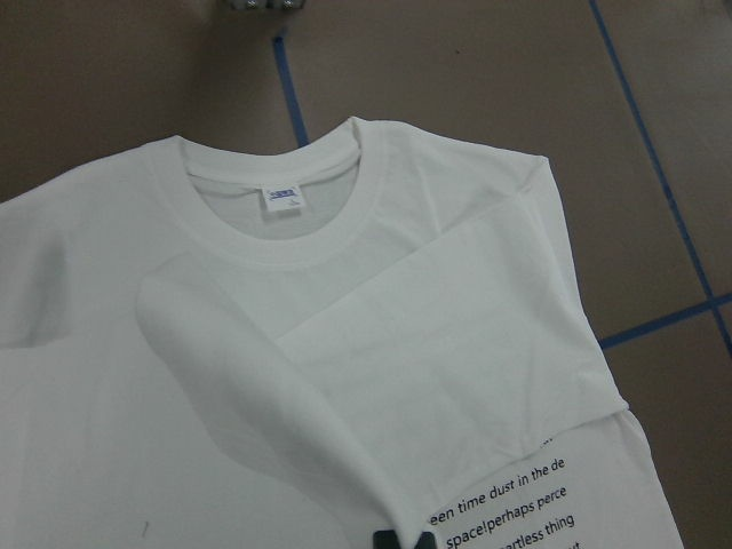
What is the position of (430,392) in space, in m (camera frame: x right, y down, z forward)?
(0.051, 0.091, 0.422)

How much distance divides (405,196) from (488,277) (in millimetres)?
103

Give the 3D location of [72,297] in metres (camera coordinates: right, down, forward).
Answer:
(-0.195, 0.013, 0.353)

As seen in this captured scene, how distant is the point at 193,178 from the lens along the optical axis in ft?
1.323

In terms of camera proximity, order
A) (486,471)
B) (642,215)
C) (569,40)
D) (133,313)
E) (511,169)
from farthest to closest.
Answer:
1. (569,40)
2. (642,215)
3. (511,169)
4. (486,471)
5. (133,313)

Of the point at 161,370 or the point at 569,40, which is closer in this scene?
the point at 161,370

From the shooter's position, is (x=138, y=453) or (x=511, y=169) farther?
(x=511, y=169)

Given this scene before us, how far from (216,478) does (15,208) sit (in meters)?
0.225

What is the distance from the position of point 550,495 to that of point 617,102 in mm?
431

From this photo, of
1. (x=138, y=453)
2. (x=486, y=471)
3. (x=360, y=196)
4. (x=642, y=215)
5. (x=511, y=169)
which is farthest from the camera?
(x=642, y=215)

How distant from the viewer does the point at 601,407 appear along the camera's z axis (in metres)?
0.461

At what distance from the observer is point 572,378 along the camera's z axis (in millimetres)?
463

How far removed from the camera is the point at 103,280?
362 millimetres

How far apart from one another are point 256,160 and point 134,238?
0.112m

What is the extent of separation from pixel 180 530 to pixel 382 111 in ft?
1.210

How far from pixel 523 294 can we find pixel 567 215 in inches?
4.28

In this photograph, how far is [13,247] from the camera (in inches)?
13.71

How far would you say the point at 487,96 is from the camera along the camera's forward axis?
53.4 cm

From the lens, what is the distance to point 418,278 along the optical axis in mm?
448

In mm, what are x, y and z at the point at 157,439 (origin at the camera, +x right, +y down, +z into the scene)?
(-137, 106, 347)

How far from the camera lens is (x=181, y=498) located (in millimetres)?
342

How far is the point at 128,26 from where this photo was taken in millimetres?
420

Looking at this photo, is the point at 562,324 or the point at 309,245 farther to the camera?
the point at 562,324
